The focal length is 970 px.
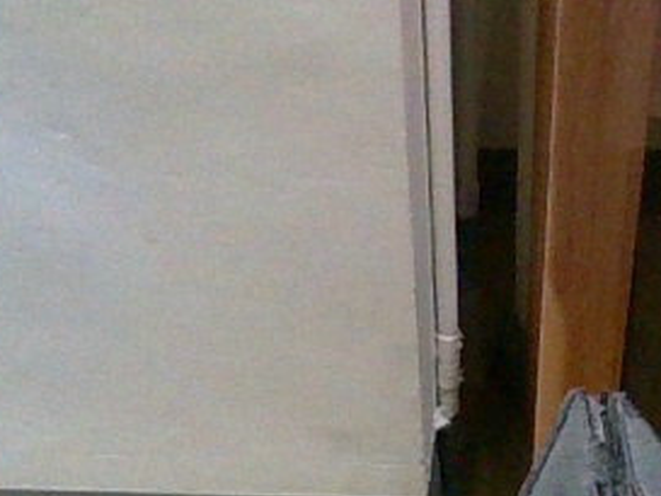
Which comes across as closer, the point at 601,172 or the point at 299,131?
the point at 601,172

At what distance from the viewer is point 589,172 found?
0.380 meters

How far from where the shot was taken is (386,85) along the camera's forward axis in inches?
27.91

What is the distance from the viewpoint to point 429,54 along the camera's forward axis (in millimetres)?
740

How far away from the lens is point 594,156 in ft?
1.232

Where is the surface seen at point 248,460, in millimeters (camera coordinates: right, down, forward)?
(-73, 199, 936)

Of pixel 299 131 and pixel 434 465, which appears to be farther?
pixel 434 465

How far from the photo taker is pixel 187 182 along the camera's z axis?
772 mm

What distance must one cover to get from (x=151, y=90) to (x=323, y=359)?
274mm

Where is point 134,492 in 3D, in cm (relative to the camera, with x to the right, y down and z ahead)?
(-18.4, 23.5, 98.2)

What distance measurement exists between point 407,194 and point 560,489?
68.2 centimetres

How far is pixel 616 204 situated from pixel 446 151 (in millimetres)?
416

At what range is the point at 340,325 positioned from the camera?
834 mm

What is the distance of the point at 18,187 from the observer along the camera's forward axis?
792mm

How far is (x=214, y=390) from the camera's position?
2.921ft

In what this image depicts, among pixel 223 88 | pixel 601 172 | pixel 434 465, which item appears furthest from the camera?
pixel 434 465

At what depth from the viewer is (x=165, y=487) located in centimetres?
97.2

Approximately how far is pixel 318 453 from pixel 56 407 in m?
0.237

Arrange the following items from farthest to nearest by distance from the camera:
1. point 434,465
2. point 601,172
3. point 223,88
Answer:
point 434,465
point 223,88
point 601,172

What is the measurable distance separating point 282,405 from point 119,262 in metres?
0.193

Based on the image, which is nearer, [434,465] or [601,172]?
[601,172]

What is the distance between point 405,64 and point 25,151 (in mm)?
295

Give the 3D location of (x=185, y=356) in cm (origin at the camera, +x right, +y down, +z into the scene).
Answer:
(-12.1, 9.3, 87.1)
